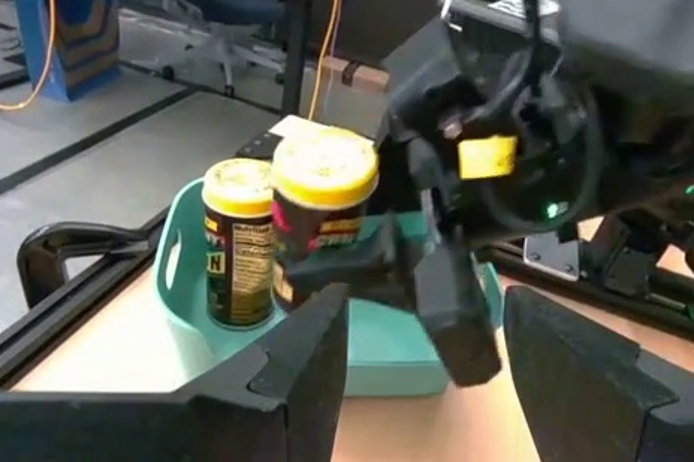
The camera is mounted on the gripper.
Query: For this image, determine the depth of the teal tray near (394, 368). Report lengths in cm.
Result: Roughly 28.4 cm from the viewpoint.
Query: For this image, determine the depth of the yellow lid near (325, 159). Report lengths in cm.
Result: Roughly 23.5 cm from the viewpoint.
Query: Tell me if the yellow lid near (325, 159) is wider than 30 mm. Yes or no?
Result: Yes
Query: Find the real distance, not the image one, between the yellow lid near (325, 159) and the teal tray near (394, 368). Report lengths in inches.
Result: I get 5.1 in.
